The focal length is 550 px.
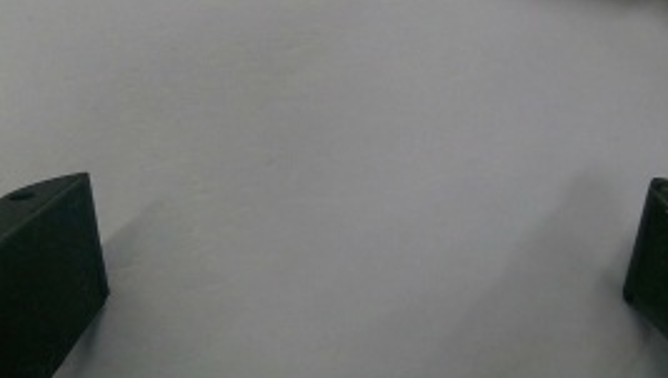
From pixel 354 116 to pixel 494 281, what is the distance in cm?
4.3

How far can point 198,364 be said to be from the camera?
90 millimetres

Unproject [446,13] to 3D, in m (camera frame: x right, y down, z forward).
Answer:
(0.026, -0.040, 0.125)

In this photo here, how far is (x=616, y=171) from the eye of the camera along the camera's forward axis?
0.11 metres

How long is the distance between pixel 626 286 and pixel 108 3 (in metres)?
0.12

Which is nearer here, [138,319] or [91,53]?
[138,319]

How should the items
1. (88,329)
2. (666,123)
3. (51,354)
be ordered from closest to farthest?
(51,354), (88,329), (666,123)

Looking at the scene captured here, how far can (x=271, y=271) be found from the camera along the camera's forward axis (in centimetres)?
9.8

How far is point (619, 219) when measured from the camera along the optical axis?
10.4 centimetres

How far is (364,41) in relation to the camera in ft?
0.40

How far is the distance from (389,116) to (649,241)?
0.05 m

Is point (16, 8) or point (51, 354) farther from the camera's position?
point (16, 8)

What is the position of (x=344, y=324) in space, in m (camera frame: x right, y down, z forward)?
(0.002, 0.024, 0.094)

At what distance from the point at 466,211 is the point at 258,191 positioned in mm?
40

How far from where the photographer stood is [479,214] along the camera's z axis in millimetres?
104

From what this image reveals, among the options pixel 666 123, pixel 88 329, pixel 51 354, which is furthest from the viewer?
pixel 666 123

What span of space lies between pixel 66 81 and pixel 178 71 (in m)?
0.02

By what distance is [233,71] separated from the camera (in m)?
0.12

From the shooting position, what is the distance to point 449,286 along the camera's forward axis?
97mm

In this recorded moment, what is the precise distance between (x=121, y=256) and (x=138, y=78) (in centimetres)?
3.9

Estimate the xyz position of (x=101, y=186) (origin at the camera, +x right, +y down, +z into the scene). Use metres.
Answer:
(-0.045, 0.000, 0.104)

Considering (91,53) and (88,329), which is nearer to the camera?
(88,329)

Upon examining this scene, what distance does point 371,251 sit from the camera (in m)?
0.10
